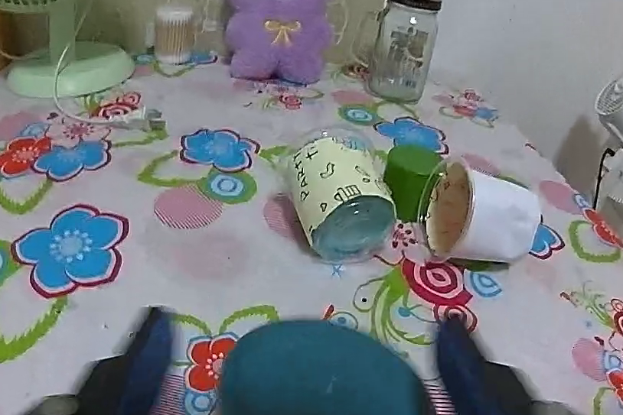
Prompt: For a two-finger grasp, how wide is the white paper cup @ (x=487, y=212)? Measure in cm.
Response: 6.4

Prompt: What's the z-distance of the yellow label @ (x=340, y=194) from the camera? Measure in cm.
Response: 29.2

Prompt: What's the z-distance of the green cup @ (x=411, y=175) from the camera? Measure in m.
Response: 0.362

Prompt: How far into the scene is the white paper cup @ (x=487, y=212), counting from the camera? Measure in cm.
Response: 29.6

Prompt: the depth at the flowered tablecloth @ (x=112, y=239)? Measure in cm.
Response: 31.6

